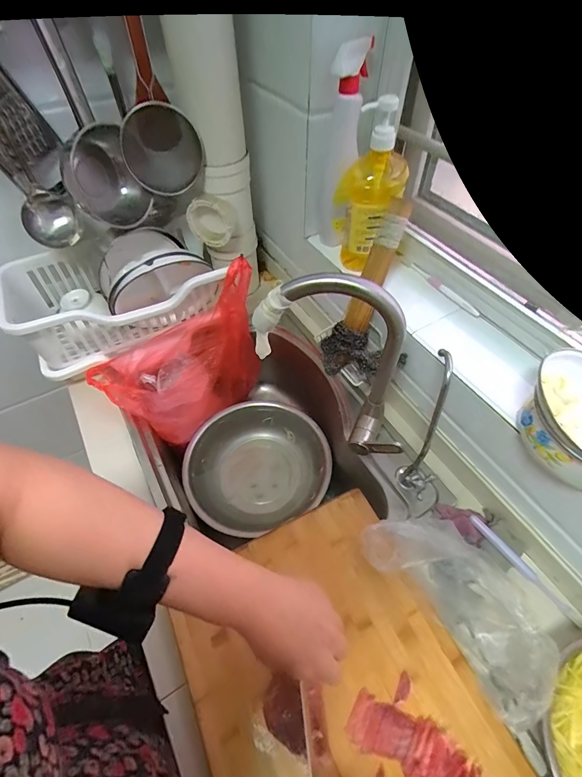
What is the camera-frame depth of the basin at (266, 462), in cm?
82.6
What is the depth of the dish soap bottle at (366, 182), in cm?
61.9
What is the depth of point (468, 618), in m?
0.425
